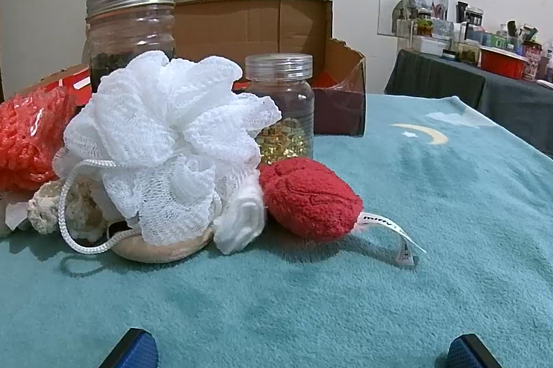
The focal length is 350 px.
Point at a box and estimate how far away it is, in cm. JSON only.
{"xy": [229, 27], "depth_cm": 45.4}
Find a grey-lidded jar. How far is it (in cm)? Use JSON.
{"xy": [130, 22], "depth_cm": 15.4}
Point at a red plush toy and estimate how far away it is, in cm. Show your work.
Pixel: (308, 200)
Edge pixels: (282, 226), (331, 170)
Size in the image = sqrt((331 - 282)^2 + (226 - 170)^2) = 74 px
True size ≈ 3.3 cm
Distance from the camera = focal length * true size / size in the image = 350 * 3.3 / 74 = 15.6 cm
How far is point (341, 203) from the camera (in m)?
0.146
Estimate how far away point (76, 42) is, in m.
1.114
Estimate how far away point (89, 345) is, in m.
0.106
